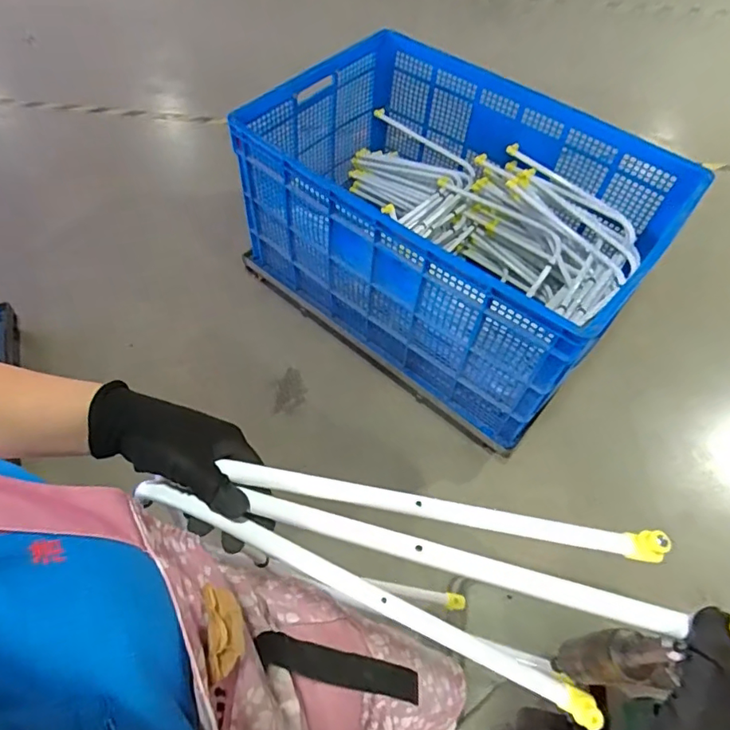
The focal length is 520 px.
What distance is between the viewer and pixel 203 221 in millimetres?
2408

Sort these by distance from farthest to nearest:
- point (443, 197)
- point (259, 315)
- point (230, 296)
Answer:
point (230, 296)
point (259, 315)
point (443, 197)

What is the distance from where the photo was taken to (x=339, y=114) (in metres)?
1.642

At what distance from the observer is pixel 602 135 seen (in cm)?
140.2

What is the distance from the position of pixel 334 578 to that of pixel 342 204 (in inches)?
38.77

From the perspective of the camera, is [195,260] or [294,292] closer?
[294,292]

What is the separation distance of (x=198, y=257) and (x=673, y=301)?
1.953 meters

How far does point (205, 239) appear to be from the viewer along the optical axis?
237.7cm

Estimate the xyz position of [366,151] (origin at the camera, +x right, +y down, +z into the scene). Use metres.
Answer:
(0.002, -0.796, 1.897)

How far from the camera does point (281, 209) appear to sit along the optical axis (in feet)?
4.863

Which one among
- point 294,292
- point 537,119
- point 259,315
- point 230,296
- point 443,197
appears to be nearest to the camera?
point 537,119

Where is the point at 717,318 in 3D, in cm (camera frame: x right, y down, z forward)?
(118.6, -16.5, 180.9)

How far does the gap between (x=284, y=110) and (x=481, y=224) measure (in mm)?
721

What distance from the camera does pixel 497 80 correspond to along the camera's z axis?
1461mm

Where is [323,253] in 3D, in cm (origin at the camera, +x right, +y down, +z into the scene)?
(-12.2, -32.6, 147.7)

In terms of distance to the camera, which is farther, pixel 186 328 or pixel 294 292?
pixel 186 328

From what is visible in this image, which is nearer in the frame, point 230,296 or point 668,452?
point 668,452

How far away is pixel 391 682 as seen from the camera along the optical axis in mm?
609

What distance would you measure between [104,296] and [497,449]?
1.972 metres

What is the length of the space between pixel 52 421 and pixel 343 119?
155.4 centimetres

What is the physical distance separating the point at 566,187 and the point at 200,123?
1799 millimetres

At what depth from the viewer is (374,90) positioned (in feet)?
5.535

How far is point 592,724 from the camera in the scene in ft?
1.487
